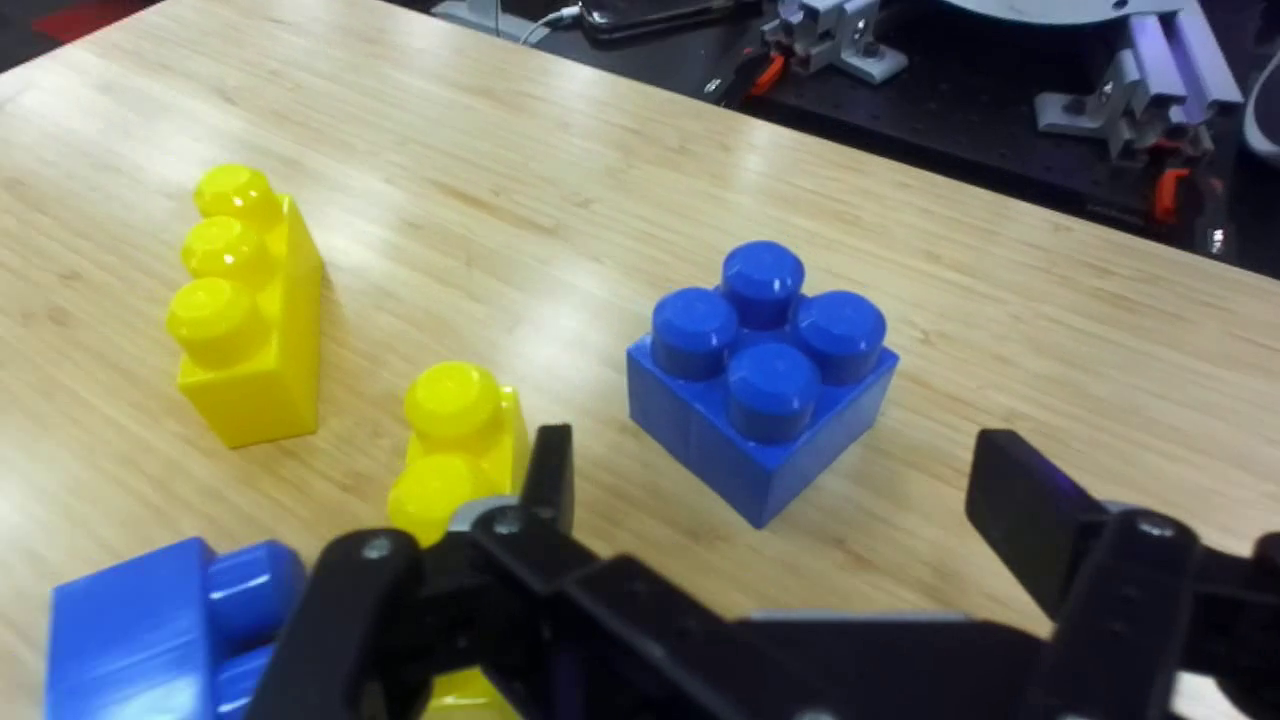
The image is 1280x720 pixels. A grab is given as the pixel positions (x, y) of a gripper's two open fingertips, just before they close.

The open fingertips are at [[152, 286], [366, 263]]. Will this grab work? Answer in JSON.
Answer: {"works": true}

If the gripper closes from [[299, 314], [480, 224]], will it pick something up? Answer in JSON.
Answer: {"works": false, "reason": "finger_hits_object"}

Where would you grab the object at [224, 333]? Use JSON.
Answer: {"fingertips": [[158, 350], [363, 256]]}

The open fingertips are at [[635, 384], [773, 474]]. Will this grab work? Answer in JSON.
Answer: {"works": false, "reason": "too_narrow"}

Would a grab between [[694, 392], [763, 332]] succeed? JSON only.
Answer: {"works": false, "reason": "too_narrow"}

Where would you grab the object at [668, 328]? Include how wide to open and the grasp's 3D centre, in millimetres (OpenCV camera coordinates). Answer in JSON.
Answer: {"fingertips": [[606, 346], [867, 454]], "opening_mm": 88, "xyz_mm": [28, 10, 227]}

